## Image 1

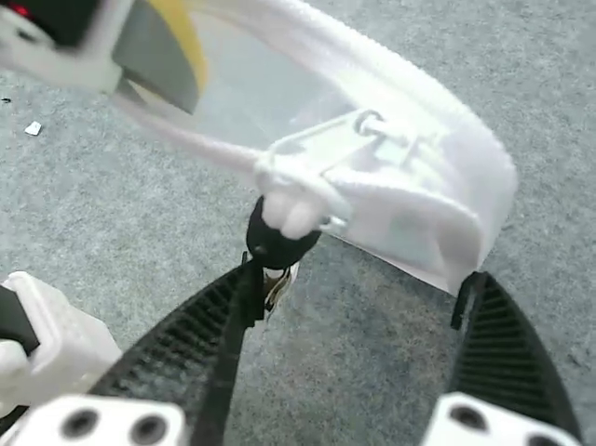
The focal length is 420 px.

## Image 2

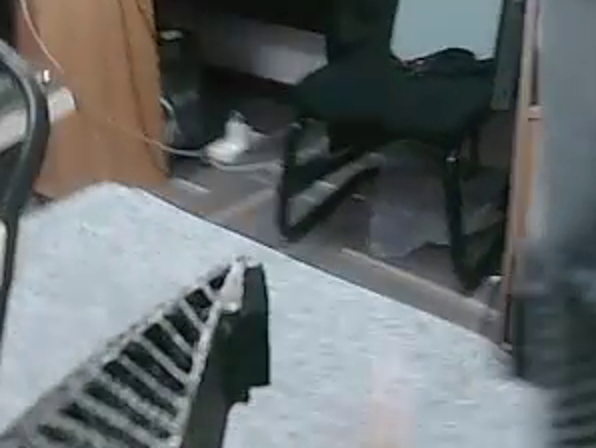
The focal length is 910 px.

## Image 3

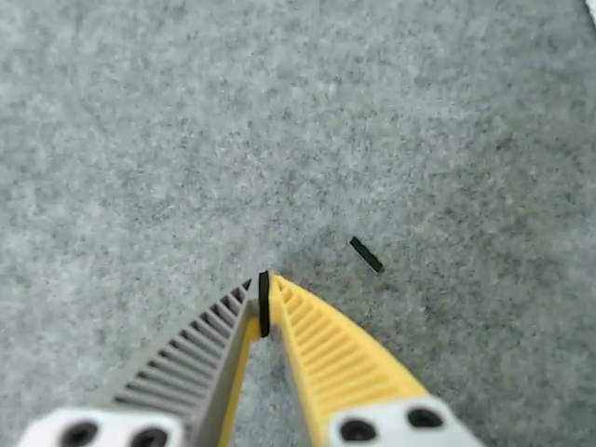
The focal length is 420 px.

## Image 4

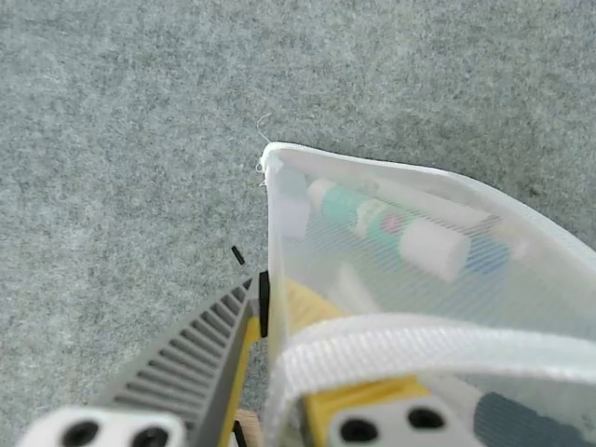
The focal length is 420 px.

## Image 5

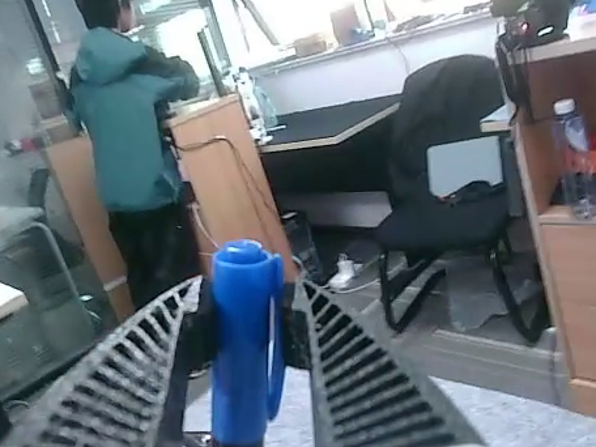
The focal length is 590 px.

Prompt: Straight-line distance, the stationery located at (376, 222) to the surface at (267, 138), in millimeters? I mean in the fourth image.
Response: They're about 85 mm apart.

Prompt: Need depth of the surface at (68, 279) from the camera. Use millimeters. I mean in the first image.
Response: Depth: 297 mm.

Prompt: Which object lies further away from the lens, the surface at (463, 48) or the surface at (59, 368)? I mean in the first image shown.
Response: Farther: the surface at (463, 48)

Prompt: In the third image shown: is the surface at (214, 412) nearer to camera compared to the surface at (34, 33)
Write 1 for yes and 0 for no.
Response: 1

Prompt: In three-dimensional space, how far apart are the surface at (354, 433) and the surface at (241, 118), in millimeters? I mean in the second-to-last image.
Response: I get 216 mm.

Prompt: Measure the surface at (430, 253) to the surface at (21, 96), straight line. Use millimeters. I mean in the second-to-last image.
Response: It's about 245 mm.

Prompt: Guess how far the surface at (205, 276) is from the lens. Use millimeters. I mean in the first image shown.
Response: Somewhere near 286 mm.

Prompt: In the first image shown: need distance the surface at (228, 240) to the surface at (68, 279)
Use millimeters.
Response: Looks like 115 mm.

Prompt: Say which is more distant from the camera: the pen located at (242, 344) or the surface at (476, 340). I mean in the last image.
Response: The surface at (476, 340) is deeper.

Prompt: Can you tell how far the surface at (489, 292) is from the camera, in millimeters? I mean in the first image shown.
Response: 112 mm, roughly.

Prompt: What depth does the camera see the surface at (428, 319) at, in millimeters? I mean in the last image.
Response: Estimated at 1959 mm.

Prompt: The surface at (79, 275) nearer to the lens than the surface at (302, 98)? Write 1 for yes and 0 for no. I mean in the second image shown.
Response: 1

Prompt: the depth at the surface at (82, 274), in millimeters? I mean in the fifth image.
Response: It's 2328 mm away.

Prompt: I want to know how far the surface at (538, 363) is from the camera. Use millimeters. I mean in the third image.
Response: Around 126 mm.

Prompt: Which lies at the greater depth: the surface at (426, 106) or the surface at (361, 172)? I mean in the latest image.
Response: That's the surface at (361, 172).

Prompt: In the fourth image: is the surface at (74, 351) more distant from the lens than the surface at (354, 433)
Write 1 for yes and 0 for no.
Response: 1

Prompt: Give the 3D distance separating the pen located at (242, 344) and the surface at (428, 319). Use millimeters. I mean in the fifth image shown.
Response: About 1902 mm.

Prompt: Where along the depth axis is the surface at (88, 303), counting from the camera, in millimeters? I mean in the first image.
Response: The surface at (88, 303) sits about 287 mm away.

